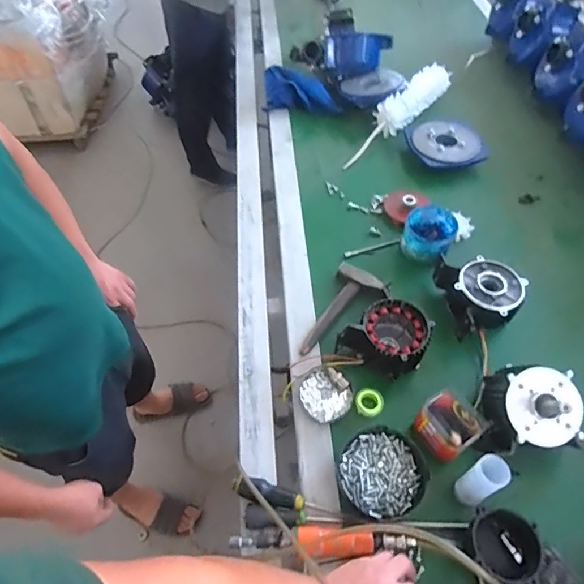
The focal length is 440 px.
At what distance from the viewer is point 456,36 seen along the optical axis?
6.660 feet

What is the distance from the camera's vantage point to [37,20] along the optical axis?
82.55 inches

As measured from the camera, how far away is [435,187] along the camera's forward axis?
4.288ft

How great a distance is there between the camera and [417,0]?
2.01 m

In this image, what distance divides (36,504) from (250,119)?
1.16 m

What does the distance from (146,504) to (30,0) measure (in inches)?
93.84

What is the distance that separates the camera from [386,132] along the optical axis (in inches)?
51.66

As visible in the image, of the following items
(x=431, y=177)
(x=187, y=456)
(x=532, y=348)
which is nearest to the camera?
(x=532, y=348)

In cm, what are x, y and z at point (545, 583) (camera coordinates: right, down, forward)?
(37.2, 42.8, 64.7)

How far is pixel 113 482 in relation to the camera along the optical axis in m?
1.04

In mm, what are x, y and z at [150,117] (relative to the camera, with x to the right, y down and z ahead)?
(-709, -874, 2203)

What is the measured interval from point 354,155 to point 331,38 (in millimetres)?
454

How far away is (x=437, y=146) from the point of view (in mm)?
1217

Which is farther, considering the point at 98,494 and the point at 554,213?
the point at 554,213

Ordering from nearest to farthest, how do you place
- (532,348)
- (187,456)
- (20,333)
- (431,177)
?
(20,333) → (532,348) → (431,177) → (187,456)

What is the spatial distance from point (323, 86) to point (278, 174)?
14.72 inches

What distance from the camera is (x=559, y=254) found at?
3.741 ft

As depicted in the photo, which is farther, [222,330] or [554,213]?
[222,330]

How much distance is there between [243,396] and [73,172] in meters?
1.81

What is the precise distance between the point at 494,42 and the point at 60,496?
6.113 feet

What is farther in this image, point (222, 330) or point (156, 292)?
point (156, 292)

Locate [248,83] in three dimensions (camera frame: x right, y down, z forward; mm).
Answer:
(-151, -729, 1540)

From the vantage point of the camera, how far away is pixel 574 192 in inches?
46.72
